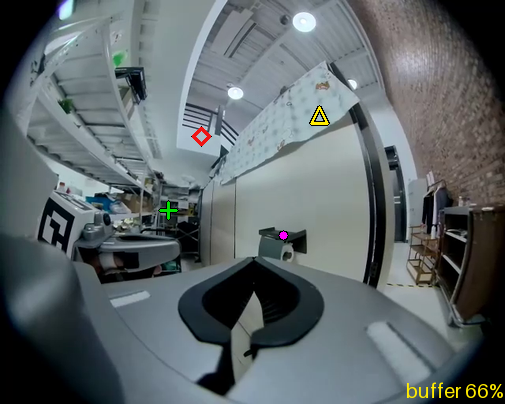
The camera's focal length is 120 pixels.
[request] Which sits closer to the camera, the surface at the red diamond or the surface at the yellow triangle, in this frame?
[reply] The surface at the yellow triangle
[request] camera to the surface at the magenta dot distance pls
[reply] 0.40 meters
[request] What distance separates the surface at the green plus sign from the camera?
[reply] 3.05 meters
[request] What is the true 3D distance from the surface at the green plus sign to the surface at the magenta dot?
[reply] 3.68 meters
